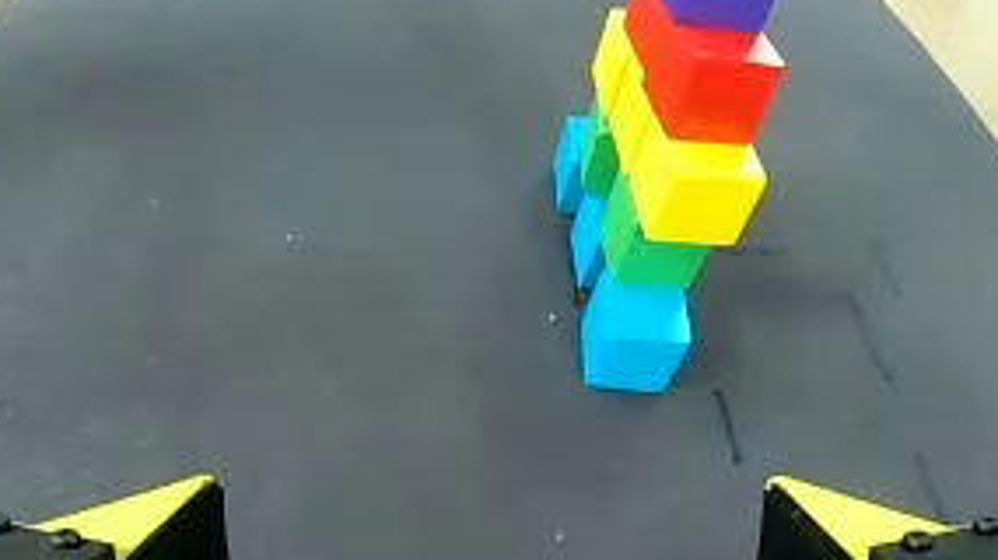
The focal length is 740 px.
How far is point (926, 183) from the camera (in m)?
0.392
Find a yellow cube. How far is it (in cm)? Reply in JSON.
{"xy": [695, 187], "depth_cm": 20.9}
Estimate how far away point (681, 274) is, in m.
0.236
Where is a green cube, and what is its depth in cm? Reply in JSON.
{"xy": [632, 257], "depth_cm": 23.5}
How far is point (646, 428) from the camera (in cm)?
24.7
